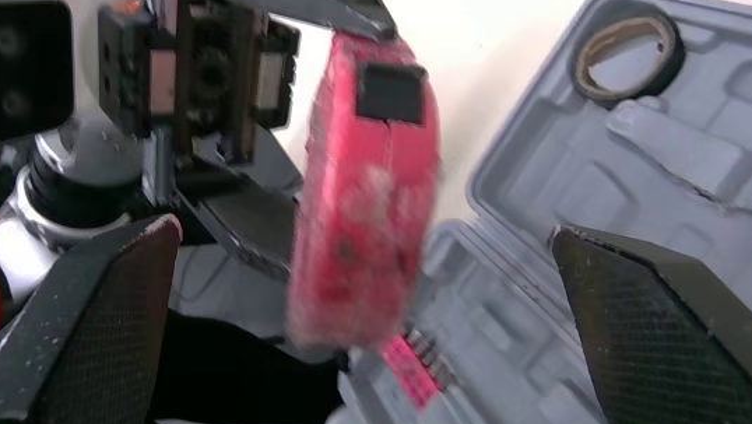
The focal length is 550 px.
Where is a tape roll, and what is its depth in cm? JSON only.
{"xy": [628, 55], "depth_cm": 23.2}
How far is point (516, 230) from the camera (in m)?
0.253
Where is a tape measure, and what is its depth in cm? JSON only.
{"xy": [359, 196], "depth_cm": 9.1}
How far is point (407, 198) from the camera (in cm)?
9.4
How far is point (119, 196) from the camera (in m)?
0.301
